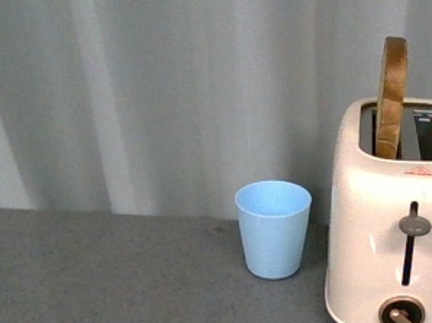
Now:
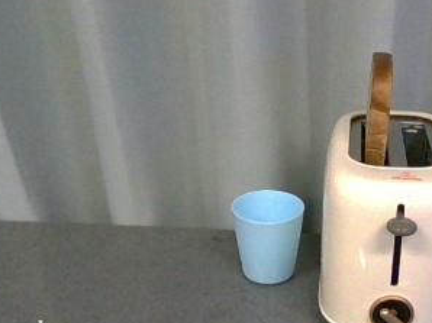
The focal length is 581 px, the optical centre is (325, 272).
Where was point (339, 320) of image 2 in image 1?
[347, 320]
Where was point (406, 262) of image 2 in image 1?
[418, 262]
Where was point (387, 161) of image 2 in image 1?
[400, 153]
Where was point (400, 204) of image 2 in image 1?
[414, 202]
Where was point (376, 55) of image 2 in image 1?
[389, 40]
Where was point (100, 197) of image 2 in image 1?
[100, 185]
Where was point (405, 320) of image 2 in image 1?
[415, 322]
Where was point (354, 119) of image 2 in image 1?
[365, 107]
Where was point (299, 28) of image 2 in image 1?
[307, 10]
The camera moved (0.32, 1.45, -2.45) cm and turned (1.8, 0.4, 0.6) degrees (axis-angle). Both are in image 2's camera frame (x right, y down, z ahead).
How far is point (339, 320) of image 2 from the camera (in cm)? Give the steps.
Match in image 1: (347, 320)
Lens distortion: small
Without the rotation = (347, 320) rotated by (-1.8, -0.4, -0.6) degrees = (344, 338)
Disparity in y = 338 - 320 = 18 px
Pixels from centre = 338 - 272 = 66 px
Depth = (focal length * move down - pixels from centre * move ahead) / disparity = (581 * 1.45 - 66 * (-2.45)) / 18 = (842.45 - (-161.7)) / 18 = 1004.15 / 18 = 55.8 cm
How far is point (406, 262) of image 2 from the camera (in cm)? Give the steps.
Match in image 1: (418, 262)
Lens distortion: small
Without the rotation = (418, 262) rotated by (-1.8, -0.4, -0.6) degrees = (414, 279)
Disparity in y = 279 - 262 = 17 px
Pixels from centre = 279 - 272 = 7 px
Depth = (focal length * move down - pixels from centre * move ahead) / disparity = (581 * 1.45 - 7 * (-2.45)) / 17 = (842.45 - (-17.15)) / 17 = 859.6 / 17 = 50.6 cm
